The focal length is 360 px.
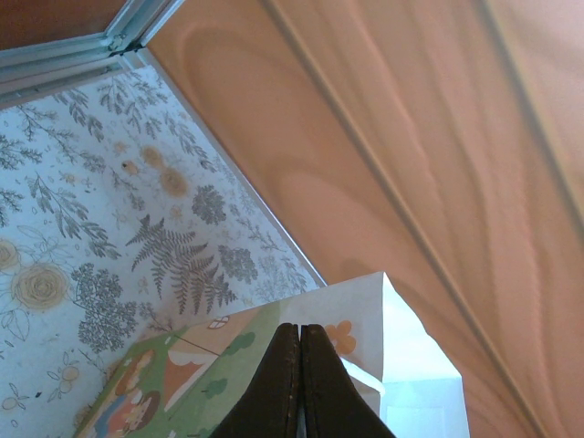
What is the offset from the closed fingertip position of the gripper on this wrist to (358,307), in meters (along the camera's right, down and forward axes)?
(0.034, 0.015, 0.097)

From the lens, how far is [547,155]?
1.469ft

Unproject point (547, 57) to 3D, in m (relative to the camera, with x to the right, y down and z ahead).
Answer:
(0.285, -0.180, 0.394)

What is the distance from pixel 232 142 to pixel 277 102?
0.354 ft

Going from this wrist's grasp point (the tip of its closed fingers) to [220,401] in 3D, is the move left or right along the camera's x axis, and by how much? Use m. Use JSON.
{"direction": "left", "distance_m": 0.040}

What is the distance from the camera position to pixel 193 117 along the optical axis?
53.2cm

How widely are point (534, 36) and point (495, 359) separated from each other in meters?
0.546

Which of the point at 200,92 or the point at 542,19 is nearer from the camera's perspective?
the point at 542,19

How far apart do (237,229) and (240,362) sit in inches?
12.60

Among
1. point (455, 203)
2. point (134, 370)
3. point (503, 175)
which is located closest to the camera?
point (134, 370)

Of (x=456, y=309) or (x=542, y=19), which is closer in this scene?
(x=542, y=19)

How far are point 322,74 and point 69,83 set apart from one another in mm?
307

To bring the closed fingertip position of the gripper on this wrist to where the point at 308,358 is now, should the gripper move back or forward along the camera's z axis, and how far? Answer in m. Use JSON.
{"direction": "back", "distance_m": 0.023}

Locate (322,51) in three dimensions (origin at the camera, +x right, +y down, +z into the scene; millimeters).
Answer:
(39, -219, 466)

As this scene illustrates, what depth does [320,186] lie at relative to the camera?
0.576 metres

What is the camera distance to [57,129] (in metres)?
0.361

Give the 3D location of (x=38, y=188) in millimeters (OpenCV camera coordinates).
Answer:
(-235, -27, 326)

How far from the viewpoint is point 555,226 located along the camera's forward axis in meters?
0.493

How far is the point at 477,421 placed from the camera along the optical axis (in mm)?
765

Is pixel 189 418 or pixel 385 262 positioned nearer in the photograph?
pixel 189 418

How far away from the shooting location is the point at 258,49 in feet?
1.606

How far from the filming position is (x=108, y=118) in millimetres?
412

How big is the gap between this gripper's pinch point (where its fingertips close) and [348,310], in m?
0.104

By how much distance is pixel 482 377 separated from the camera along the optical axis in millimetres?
692

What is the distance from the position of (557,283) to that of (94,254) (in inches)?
24.81

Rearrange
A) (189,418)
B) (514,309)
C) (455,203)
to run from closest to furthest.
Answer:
(189,418) < (455,203) < (514,309)

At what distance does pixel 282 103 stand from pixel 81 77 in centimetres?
25.8
